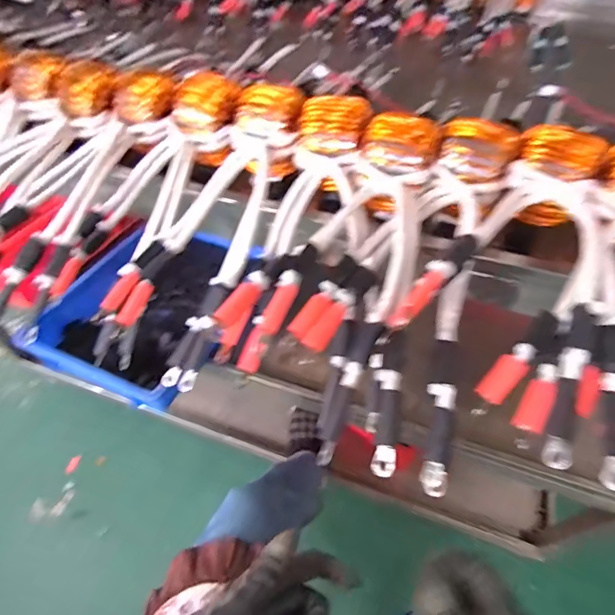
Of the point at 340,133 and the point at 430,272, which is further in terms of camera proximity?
the point at 340,133

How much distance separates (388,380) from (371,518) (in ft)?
3.209

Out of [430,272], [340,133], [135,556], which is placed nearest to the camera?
[430,272]

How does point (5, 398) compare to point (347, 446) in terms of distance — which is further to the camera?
point (5, 398)

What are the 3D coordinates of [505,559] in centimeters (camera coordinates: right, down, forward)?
(49.2, 62.3, 104.5)

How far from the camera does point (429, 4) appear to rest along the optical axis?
2.265 feet

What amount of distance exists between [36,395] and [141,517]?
0.536 meters

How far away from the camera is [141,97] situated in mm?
455

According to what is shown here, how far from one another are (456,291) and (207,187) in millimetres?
240

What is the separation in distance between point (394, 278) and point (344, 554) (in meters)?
1.012

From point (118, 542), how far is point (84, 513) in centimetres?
13.2

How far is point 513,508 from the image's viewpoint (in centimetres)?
100.7

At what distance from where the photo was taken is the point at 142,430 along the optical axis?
1.256 metres

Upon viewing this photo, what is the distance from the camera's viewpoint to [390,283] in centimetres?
29.2

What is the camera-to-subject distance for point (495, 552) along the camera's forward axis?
1051mm

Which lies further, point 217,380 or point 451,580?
point 217,380

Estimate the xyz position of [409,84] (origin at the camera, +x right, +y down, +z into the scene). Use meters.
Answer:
(0.157, -0.342, 0.649)

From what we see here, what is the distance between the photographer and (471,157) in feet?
1.229

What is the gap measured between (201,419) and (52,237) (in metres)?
0.838

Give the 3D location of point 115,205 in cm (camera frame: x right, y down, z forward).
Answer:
(-19.1, -10.1, 42.8)

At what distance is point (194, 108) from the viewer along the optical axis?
0.445 metres

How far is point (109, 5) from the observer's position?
77.6 cm

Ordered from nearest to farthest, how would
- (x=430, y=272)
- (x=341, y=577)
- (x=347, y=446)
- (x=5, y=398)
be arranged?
(x=430, y=272), (x=341, y=577), (x=347, y=446), (x=5, y=398)
